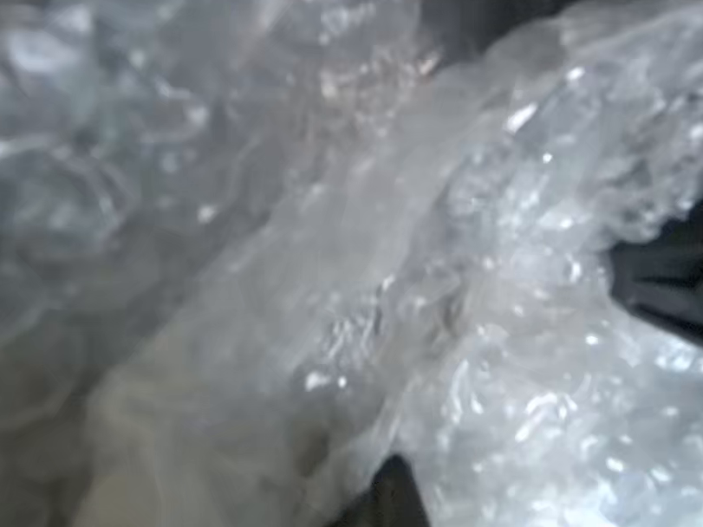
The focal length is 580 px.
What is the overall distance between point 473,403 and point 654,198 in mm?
41

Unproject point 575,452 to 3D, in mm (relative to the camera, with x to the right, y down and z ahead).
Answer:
(40, 31, 111)

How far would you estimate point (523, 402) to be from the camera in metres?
0.10

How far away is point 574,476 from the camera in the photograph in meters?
0.11

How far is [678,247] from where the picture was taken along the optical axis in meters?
0.09

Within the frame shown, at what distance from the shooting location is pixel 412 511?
3.36 inches

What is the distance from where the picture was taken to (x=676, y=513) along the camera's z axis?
12.5 cm

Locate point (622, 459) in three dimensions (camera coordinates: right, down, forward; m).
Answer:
(0.051, 0.033, 0.116)

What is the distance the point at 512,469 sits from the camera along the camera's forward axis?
4.19 inches

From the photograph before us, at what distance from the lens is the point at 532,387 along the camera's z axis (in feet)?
0.33

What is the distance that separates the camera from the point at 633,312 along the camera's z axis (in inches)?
3.91

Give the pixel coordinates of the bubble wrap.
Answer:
[263,139]
